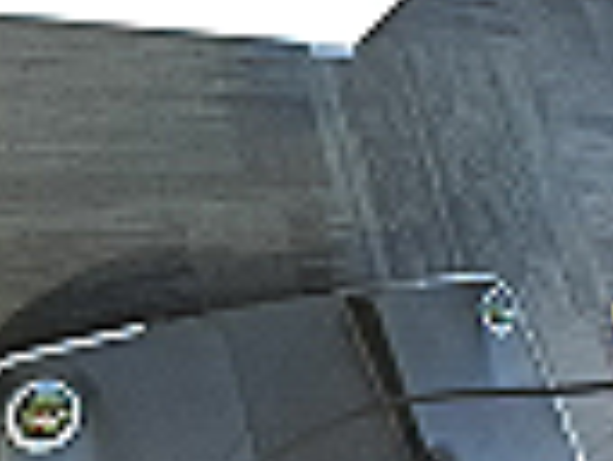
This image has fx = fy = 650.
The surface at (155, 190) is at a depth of 96 cm.
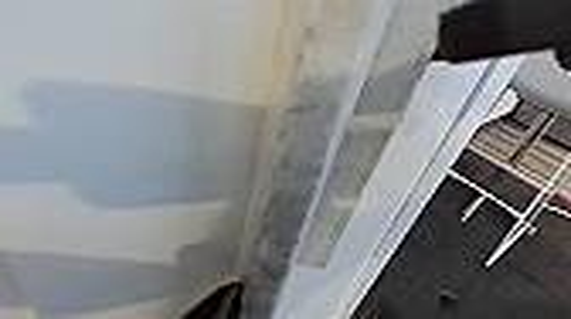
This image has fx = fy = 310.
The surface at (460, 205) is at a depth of 176 cm.
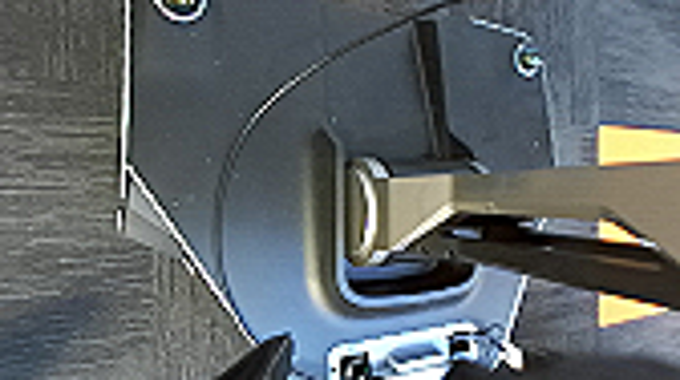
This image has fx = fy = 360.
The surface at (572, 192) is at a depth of 21 cm.
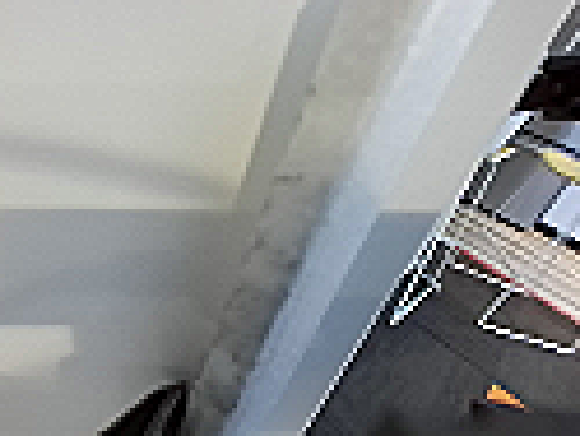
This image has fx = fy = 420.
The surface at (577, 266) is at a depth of 279 cm.
